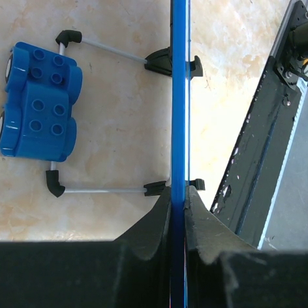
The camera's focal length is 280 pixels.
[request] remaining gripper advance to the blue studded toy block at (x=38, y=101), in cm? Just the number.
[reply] 9.2
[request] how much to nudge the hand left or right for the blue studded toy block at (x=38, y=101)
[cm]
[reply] left by 11.0
